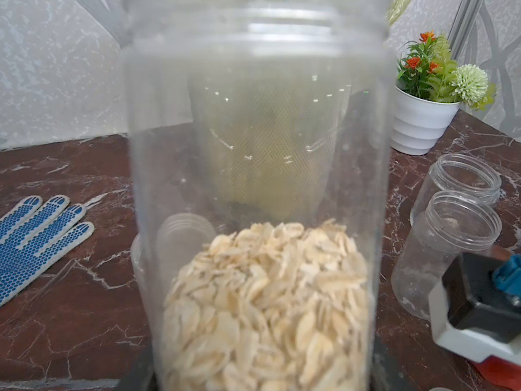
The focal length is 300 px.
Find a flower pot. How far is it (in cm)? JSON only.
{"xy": [422, 117], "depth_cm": 54.0}
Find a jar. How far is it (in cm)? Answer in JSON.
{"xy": [457, 224], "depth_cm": 28.8}
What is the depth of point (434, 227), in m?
0.28
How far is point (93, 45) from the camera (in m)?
0.52
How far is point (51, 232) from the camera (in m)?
0.38
